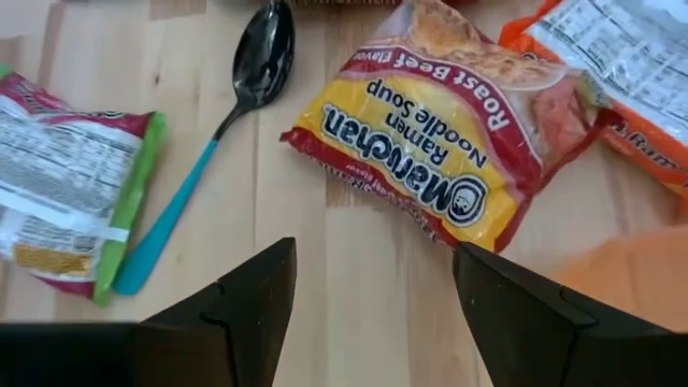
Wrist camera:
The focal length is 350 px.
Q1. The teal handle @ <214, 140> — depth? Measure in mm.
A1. Around 225 mm

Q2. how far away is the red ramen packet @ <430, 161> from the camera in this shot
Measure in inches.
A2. Around 6.4 in

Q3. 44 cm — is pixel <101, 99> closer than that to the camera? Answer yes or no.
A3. Yes

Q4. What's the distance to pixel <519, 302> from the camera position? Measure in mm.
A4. Around 73 mm

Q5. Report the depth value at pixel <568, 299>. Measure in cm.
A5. Around 6.8 cm

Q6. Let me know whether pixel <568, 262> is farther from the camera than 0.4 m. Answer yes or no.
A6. No

